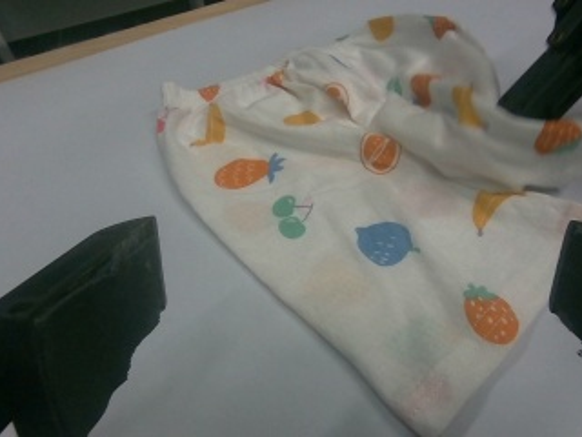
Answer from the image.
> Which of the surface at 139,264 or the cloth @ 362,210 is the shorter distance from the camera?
The surface at 139,264.
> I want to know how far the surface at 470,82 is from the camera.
0.258 m.
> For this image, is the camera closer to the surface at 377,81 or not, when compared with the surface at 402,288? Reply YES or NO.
NO.
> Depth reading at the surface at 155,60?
0.366 m.
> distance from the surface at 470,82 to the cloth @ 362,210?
0.127 m.
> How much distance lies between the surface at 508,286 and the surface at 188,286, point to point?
0.149 m.
